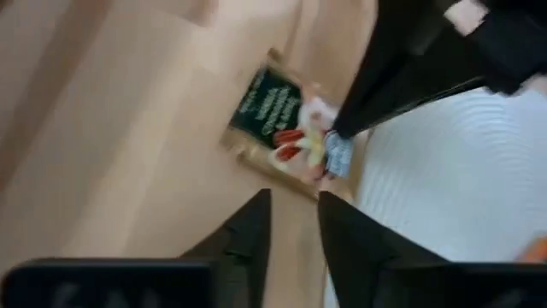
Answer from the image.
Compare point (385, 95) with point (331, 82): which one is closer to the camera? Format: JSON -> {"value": "point (385, 95)"}
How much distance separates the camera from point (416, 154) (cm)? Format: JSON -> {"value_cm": 17.4}
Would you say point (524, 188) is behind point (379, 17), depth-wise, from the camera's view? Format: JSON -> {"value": true}
